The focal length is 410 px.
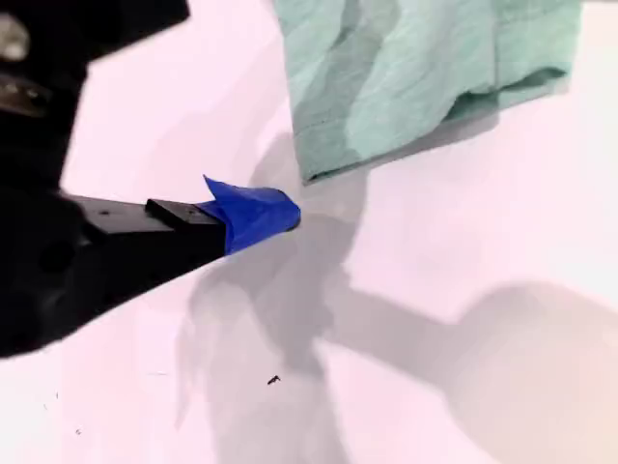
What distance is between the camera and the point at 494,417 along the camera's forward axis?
3.39 inches

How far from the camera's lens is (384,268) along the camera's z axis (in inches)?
4.04

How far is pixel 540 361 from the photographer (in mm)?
82

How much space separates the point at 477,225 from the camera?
0.295ft

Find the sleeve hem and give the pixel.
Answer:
(362, 143)
